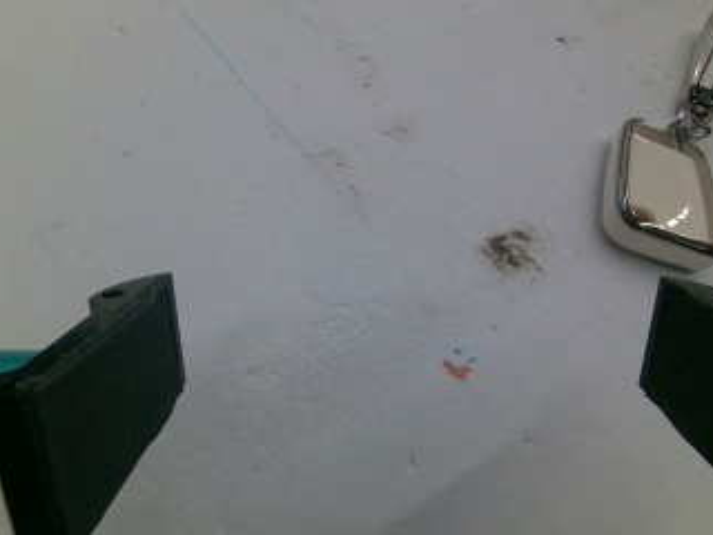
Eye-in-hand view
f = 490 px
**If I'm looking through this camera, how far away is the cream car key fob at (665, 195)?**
18.3cm.

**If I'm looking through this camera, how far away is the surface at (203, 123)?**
20.8cm.

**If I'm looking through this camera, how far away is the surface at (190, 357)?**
15.1cm.

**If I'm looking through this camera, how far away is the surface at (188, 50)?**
23.7cm.

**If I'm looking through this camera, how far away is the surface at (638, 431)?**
14.7cm.

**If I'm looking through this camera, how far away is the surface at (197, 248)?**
17.3cm.

